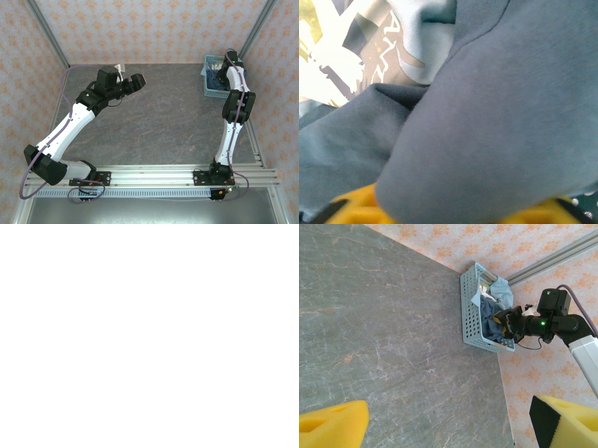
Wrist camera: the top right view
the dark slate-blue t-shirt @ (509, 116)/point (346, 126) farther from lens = point (346, 126)
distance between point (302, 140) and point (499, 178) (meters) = 0.114
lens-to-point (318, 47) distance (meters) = 0.129
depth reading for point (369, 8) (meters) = 0.114
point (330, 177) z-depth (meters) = 0.109
